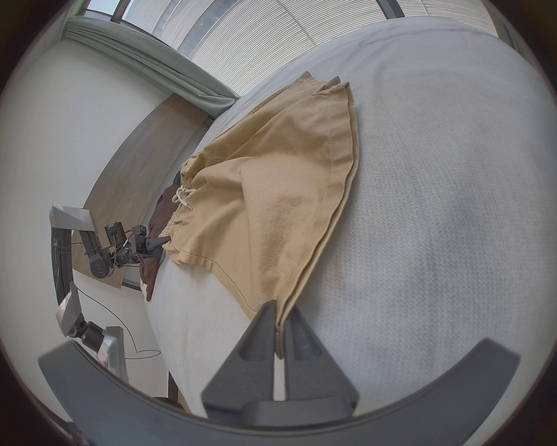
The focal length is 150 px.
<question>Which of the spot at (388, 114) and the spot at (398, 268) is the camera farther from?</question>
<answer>The spot at (388, 114).</answer>
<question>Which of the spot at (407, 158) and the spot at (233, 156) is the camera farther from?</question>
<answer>The spot at (233, 156).</answer>
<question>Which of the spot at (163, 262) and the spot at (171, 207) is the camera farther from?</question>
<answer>The spot at (171, 207).</answer>
